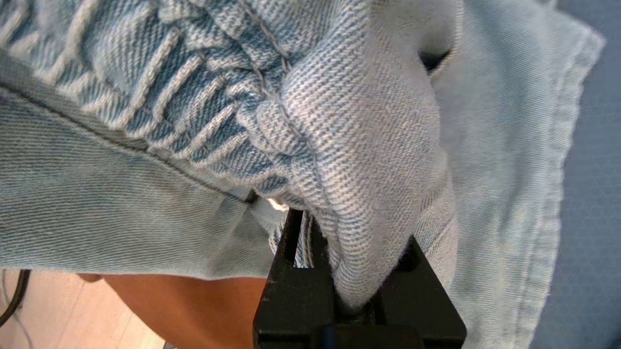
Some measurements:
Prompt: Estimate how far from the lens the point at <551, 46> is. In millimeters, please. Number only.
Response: 201

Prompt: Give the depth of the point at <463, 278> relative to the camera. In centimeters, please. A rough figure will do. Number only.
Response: 22

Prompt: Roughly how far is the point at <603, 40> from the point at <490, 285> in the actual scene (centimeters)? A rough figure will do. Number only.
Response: 18

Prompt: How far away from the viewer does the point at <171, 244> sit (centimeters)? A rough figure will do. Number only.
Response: 13

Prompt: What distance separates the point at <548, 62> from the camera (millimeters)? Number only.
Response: 201

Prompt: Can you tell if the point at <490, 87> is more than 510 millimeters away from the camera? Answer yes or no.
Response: no

